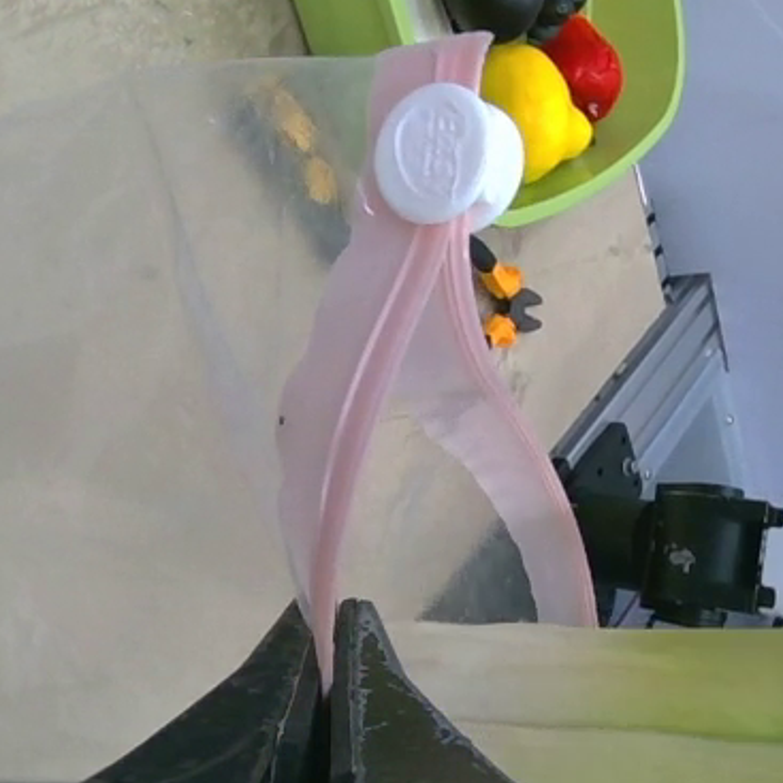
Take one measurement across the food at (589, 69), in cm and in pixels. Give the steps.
True span ≈ 5.3 cm
Opposite edges: (559, 35), (616, 101)
Span in pixels = √((616 − 559)² + (101 − 35)²) = 87 px
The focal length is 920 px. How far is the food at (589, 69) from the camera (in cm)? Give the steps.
Depth = focal length × true span / span in pixels = 920 × 5.3 / 87 = 56.0 cm
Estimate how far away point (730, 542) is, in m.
0.539
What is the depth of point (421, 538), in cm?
54.5
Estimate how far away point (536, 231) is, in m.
0.613
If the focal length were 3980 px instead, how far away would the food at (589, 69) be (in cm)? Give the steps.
Depth = focal length × true span / span in pixels = 3980 × 5.3 / 87 = 242.5 cm
